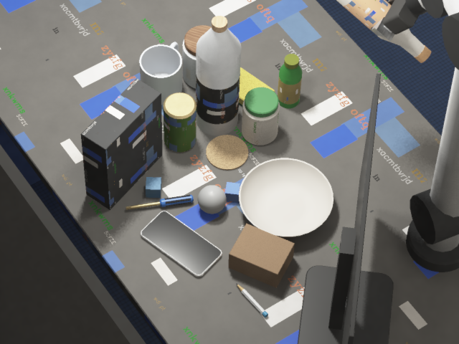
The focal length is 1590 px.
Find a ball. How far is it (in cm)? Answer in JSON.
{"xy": [211, 199], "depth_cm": 312.2}
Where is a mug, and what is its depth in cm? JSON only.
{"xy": [162, 69], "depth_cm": 335.3}
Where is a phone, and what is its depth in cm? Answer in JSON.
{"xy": [181, 244], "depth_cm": 311.3}
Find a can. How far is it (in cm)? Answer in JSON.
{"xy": [179, 122], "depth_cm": 315.9}
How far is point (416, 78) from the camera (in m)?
4.454
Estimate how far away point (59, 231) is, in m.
2.543
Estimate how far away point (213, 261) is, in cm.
309.2
